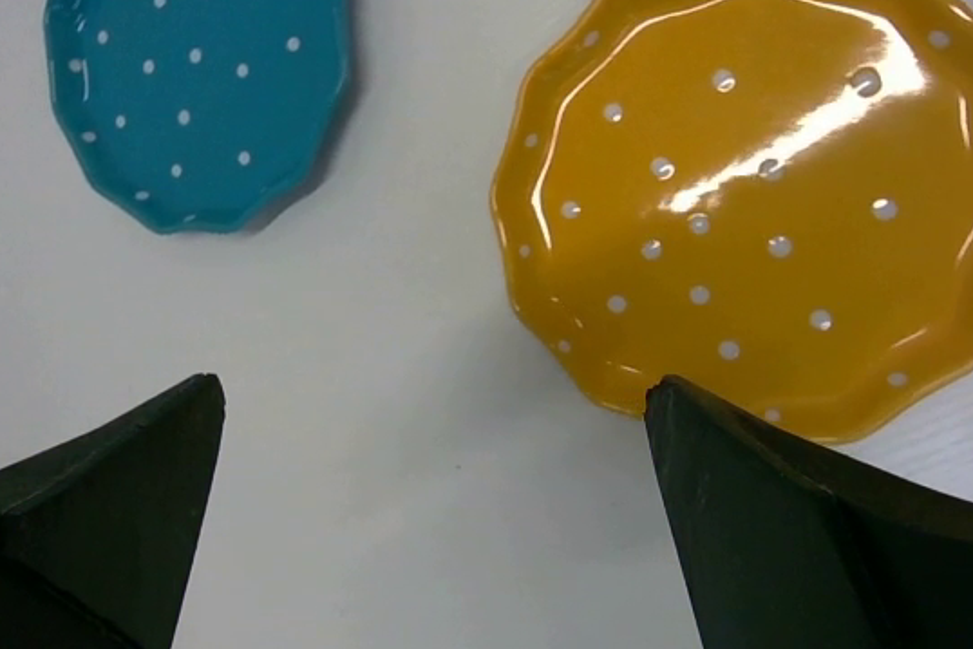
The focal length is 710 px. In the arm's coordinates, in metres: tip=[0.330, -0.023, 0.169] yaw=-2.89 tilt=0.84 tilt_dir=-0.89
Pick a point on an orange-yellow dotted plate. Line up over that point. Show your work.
Orange-yellow dotted plate: at (751, 187)
Spot straight below the gripper: (606, 294)
Offset right in the image ≈ 0.056 m
Offset up in the image ≈ 0.045 m
Image right, in the arm's axes = (cos(yaw), sin(yaw)) = (cos(-2.89), sin(-2.89)) = (-0.969, -0.249)
Image up, in the arm's axes = (-sin(yaw), cos(yaw)) = (0.249, -0.969)
Move = offset right * image right + offset up * image up = 0.056 * (-0.969, -0.249) + 0.045 * (0.249, -0.969) = (-0.043, -0.058) m
Goal = tip + move = (0.330, -0.023) + (-0.043, -0.058) = (0.287, -0.081) m
Distance to move = sqrt((-0.043)^2 + (-0.058)^2) = 0.072 m
Already lined up (within 0.02 m)? 0.072 >= 0.02, so no
